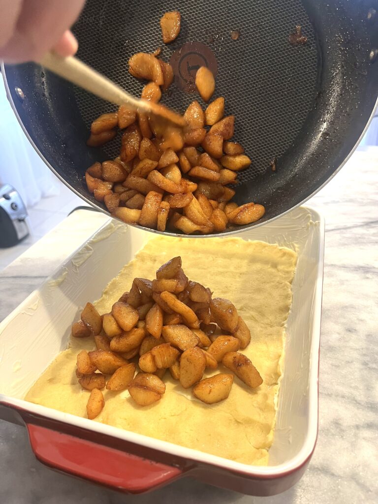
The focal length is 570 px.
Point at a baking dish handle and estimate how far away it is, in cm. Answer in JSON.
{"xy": [98, 462], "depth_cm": 51.1}
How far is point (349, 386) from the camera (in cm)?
66.8
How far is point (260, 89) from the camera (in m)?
0.623
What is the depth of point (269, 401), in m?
0.630
